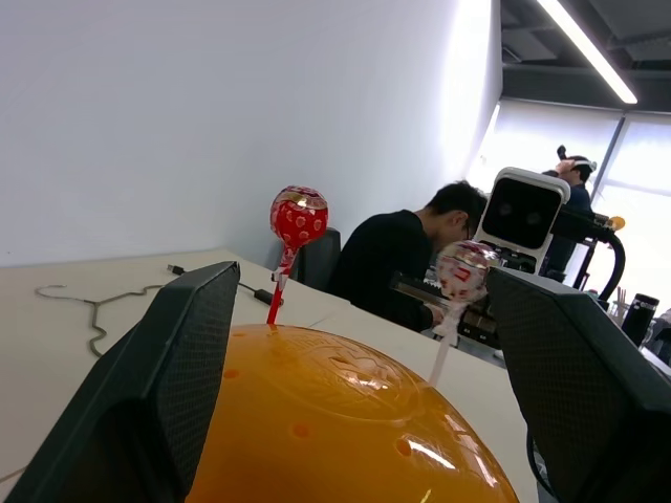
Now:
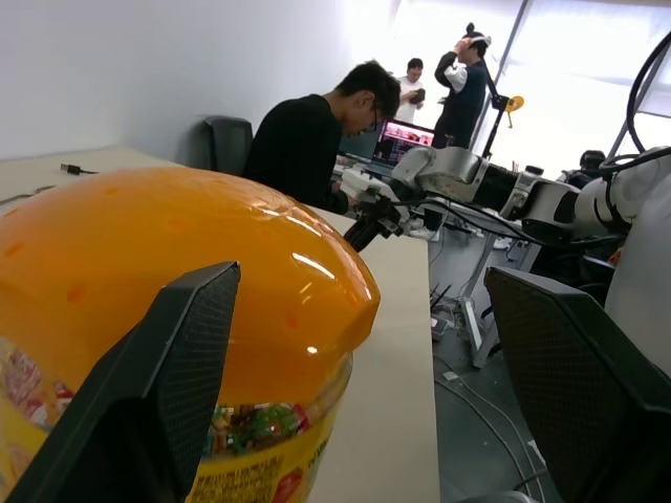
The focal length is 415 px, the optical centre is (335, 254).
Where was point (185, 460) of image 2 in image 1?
on the gripper
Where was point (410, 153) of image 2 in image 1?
hidden
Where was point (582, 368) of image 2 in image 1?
on the gripper
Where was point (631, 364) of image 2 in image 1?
on the gripper
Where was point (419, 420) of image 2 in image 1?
out of view
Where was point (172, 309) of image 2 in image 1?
on the gripper
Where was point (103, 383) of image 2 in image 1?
on the gripper
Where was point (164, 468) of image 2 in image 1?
on the gripper
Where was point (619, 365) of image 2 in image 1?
on the gripper
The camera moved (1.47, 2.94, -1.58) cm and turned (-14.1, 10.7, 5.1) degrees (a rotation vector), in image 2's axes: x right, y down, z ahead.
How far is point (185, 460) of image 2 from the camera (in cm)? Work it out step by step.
Match in image 1: it moves with the camera, so can't triangulate
Depth ≈ 6.7 cm
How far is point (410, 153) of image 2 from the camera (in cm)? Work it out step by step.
Match in image 1: hidden, so can't triangulate
Depth ≈ 49.8 cm
